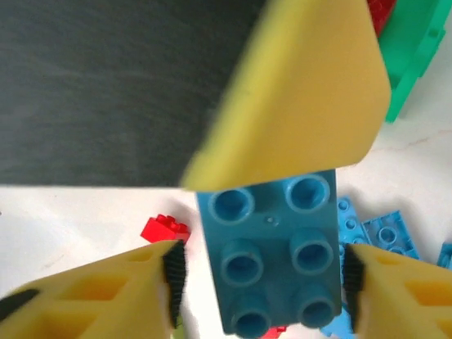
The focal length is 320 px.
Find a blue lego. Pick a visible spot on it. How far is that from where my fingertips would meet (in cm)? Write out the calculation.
Where the fingertips would meet: pixel (264, 257), depth ~ 9.4 cm
Blue lego: pixel (271, 232), depth ~ 8.4 cm
Forward = object depth - fingertip depth = 8.4 - 9.4 = -1.0 cm
Right of the fingertips ~ 0.2 cm
Down from the fingertips ~ -1.0 cm
Distance = sqrt(forward**2 + right**2 + down**2) = sqrt((-1.0)**2 + 0.2**2 + (-1.0)**2) = 1.4 cm
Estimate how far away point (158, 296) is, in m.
0.07
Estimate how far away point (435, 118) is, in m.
0.29
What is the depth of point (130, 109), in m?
0.04
